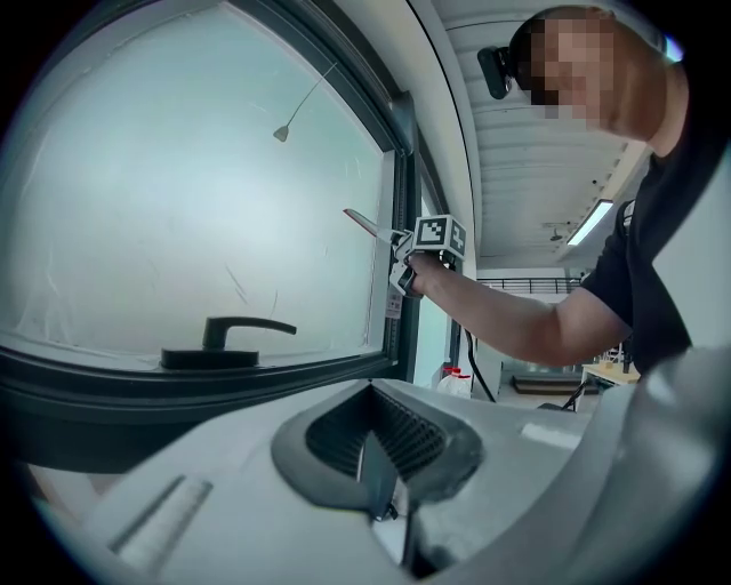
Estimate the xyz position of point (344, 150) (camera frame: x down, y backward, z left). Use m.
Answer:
(-0.407, -0.407, 0.066)

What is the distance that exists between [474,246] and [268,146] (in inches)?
132.35

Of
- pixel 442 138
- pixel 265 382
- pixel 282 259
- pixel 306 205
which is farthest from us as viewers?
pixel 442 138

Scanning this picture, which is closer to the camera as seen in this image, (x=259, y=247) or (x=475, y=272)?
(x=259, y=247)

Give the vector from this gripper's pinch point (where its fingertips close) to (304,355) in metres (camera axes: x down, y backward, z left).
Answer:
(0.057, -0.170, 0.117)

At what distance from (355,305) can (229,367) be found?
1.060 feet

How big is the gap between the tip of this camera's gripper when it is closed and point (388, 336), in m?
0.37

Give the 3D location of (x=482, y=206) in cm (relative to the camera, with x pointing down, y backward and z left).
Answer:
(-121.0, -199.9, -160.8)

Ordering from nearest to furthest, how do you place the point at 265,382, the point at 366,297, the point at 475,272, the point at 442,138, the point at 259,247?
the point at 265,382 < the point at 259,247 < the point at 366,297 < the point at 442,138 < the point at 475,272

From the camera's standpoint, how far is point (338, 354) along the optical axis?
13.51 inches

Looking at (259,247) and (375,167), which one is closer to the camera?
(259,247)

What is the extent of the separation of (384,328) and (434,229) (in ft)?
0.97

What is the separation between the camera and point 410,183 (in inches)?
22.03

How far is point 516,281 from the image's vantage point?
3.29 meters

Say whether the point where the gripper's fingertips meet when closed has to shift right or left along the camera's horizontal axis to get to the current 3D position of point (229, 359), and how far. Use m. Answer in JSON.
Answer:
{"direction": "left", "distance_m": 0.176}

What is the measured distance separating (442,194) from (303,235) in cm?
195.7

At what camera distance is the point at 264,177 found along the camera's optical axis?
0.767 feet

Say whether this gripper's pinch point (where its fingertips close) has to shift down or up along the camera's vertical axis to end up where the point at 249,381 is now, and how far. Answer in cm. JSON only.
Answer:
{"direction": "down", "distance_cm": 5.3}

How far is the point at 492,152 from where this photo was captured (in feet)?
3.97

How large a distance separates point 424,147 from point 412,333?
1.53 metres

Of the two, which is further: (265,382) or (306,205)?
(306,205)

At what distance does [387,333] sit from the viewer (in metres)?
0.47

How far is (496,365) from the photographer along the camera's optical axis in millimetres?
2188

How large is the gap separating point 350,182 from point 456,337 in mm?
2112

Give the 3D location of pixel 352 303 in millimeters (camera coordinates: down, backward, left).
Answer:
(28, -441, 39)

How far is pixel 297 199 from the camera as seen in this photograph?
295 mm

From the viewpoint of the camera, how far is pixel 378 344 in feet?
1.54
